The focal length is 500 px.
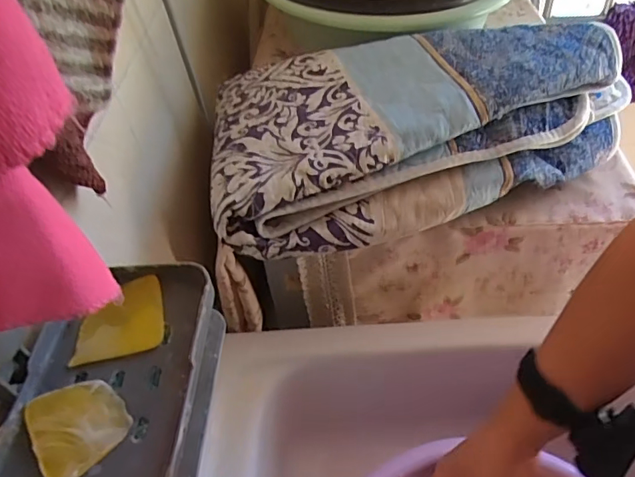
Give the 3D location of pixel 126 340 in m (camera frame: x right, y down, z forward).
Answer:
(-0.106, 0.056, 0.296)

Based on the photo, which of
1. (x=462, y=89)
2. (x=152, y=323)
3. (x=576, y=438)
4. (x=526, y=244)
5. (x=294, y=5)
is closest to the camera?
(x=152, y=323)

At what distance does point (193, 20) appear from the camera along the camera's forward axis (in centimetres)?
89.0

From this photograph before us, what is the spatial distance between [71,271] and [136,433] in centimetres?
10.1

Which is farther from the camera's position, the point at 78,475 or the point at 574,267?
the point at 574,267

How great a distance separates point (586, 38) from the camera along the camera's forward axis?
48.5cm

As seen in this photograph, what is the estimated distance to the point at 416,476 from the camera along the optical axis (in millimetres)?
500

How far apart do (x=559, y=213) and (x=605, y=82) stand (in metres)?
0.145

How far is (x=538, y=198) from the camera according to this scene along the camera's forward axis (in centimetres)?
52.8

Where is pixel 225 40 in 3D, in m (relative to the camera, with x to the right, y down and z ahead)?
(-0.170, -0.371, 0.926)

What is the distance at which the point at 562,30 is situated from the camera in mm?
493

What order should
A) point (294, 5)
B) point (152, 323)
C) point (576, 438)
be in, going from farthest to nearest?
point (294, 5), point (576, 438), point (152, 323)

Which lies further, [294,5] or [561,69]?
[294,5]

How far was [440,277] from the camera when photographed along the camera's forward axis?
567 millimetres

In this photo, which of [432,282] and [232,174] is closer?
[232,174]

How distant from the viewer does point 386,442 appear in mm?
642

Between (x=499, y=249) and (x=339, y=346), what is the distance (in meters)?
0.202

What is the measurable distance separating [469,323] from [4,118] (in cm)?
49.1

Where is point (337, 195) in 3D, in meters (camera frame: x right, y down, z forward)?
(0.019, -0.041, 0.461)

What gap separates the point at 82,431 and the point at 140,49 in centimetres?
35.1

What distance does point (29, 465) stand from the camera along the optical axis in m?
0.254

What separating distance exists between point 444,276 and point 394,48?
0.869 ft

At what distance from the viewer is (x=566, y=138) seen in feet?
1.592
